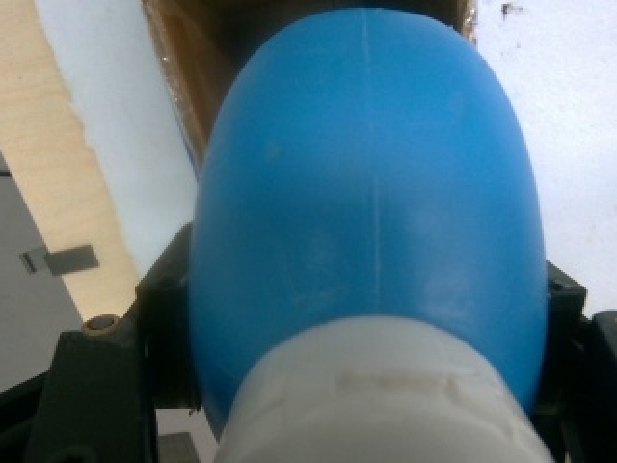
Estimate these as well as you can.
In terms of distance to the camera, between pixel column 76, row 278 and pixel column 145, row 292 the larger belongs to pixel column 76, row 278.
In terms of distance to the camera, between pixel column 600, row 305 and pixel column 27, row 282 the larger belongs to pixel column 27, row 282.
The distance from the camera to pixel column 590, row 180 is 12.5 inches.
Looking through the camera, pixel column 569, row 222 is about 12.9 inches away.
